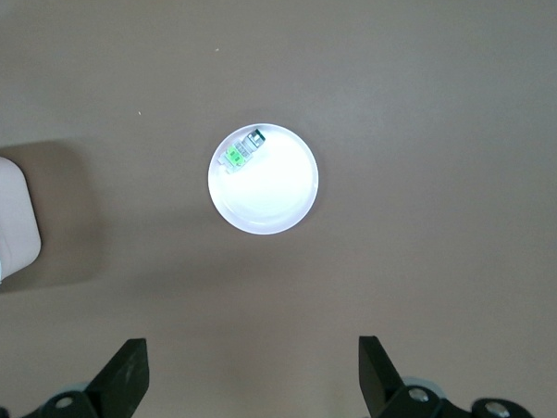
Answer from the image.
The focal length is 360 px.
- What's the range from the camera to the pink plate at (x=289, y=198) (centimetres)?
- about 61.7 cm
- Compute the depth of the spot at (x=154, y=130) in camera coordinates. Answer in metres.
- about 0.610 m
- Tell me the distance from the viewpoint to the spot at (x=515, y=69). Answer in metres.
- about 0.583 m
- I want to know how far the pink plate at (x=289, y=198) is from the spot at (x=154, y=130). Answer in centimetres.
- about 25.7 cm
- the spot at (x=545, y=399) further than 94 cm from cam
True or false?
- false
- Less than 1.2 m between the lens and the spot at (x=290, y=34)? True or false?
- true
